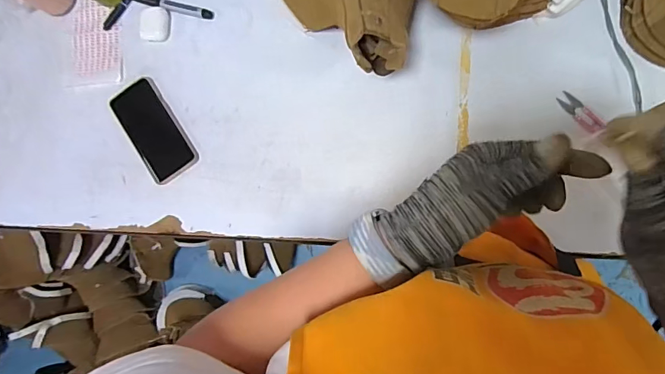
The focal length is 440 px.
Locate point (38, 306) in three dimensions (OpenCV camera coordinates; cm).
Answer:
(-95.3, 39.6, 154.1)

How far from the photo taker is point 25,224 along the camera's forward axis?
0.792 meters

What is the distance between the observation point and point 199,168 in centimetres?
71.9

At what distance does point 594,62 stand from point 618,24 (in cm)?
6.3

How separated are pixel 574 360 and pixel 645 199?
0.367 ft

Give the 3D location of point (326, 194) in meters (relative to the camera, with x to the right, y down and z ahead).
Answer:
(-0.006, 0.012, 0.674)

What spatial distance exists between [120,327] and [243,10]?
1.341 m

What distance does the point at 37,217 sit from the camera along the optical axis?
0.790m

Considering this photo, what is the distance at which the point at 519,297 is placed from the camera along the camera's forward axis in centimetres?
28.6

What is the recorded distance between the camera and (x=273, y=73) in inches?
27.71

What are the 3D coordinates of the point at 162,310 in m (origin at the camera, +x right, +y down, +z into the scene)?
(-0.570, 0.423, 1.549)

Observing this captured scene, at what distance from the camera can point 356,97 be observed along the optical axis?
2.197 feet

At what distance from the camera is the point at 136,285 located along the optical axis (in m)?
1.630

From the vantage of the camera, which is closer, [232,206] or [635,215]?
[635,215]

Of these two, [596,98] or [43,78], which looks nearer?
[596,98]

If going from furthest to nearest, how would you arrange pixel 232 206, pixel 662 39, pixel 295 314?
pixel 232 206, pixel 662 39, pixel 295 314

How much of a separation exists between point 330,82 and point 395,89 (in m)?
0.101

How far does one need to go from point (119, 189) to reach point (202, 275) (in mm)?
964

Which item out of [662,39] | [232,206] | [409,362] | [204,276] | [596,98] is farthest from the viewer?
[204,276]

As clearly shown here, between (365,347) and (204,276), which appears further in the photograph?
(204,276)

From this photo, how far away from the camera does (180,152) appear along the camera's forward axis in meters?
0.726

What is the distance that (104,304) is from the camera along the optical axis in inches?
62.11

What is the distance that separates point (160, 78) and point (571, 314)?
2.304 ft
